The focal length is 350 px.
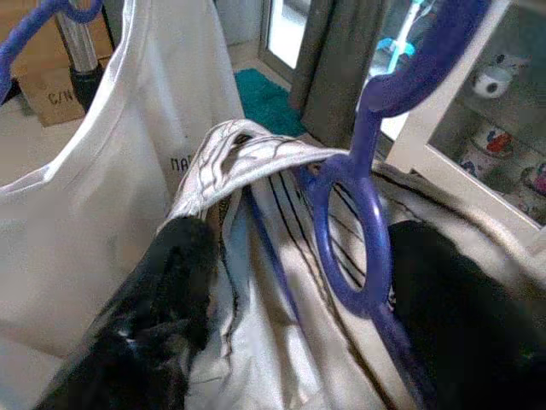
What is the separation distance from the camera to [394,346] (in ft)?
0.273

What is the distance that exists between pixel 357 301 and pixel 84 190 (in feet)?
0.691

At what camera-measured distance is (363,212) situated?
3.39 inches

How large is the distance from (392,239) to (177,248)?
54 mm

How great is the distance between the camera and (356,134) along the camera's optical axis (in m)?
0.083

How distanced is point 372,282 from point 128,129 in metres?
0.237

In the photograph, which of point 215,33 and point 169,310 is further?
point 215,33

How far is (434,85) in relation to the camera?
2.36 inches

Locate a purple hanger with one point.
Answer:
(352, 223)

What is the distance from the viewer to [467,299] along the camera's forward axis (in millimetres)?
67

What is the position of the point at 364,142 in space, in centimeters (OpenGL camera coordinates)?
(2.1, 1.4, -7.9)

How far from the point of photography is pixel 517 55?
1.807 ft

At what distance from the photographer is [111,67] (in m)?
0.240

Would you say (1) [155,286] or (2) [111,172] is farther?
(2) [111,172]

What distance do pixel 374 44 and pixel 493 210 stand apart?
564 mm

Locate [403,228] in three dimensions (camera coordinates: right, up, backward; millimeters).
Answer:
(34, -7, -89)

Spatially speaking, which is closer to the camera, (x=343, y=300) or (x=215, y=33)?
(x=343, y=300)

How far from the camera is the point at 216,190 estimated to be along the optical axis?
0.420 feet
